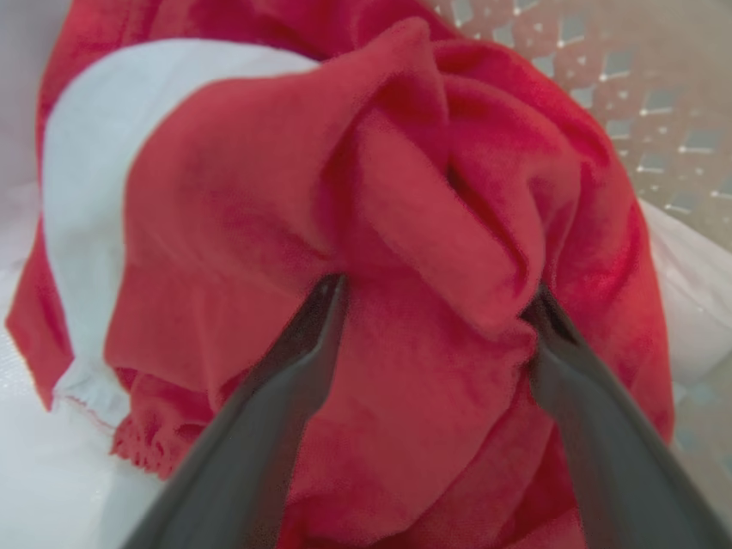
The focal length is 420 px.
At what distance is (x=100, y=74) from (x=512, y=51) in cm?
9.3

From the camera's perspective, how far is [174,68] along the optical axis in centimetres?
9.2

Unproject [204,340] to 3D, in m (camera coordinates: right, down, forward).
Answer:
(-0.040, 0.017, 0.111)

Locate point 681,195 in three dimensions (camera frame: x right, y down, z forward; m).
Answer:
(0.076, -0.019, 0.091)

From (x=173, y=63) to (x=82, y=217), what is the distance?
0.041 metres

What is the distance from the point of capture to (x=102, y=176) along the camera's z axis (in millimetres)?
98

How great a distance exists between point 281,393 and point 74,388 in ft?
0.284

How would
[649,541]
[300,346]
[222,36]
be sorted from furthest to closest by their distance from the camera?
[222,36], [300,346], [649,541]

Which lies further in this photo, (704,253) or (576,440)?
(704,253)

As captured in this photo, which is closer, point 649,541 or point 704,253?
point 649,541

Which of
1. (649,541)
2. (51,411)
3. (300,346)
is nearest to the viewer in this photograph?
(649,541)

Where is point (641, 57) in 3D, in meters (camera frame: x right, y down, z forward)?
(0.056, -0.045, 0.077)

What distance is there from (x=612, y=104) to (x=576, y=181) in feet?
0.073

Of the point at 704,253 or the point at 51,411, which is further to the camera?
the point at 51,411

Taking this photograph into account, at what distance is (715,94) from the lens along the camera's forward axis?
0.071 meters

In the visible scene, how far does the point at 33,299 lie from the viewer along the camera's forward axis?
0.402 ft

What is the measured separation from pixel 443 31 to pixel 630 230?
7.1 cm

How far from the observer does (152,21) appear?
0.336ft

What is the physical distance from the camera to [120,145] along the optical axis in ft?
0.313

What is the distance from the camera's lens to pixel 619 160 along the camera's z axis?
0.090m

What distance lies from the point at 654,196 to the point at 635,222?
0.012 m

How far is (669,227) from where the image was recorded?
0.097 m

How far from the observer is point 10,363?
5.54 inches
